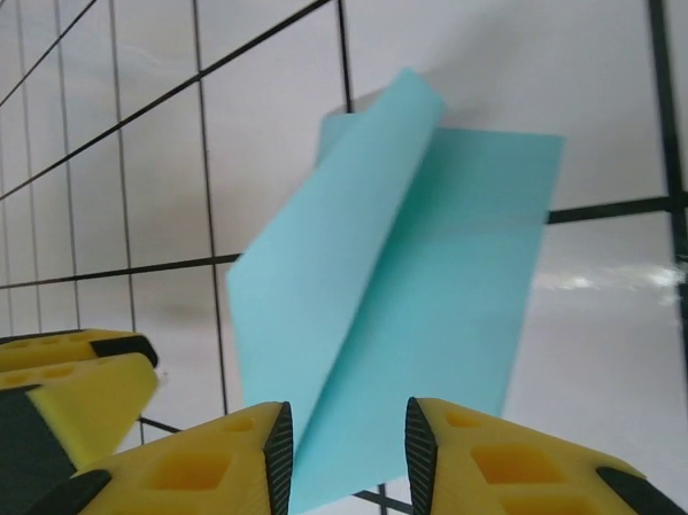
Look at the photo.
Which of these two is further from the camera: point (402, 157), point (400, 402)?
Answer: Point (400, 402), I'd say.
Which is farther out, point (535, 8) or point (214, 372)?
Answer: I'd go with point (214, 372).
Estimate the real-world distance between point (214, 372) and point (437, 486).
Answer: Around 19.4 centimeters, point to point.
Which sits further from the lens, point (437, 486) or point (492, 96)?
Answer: It would be point (492, 96).
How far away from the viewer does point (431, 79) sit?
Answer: Approximately 15.4 centimeters.
